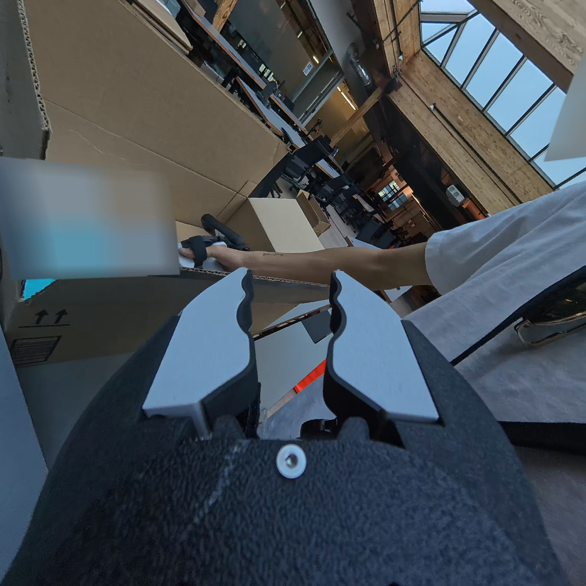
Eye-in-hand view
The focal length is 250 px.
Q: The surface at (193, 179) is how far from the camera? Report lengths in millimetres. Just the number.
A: 604
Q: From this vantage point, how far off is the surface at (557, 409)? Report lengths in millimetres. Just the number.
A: 204
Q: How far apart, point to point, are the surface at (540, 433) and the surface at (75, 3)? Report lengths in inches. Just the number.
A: 26.8
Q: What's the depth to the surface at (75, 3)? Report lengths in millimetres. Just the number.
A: 307
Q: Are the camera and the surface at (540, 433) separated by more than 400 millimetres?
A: No.
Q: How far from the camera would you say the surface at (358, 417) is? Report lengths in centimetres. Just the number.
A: 6.6
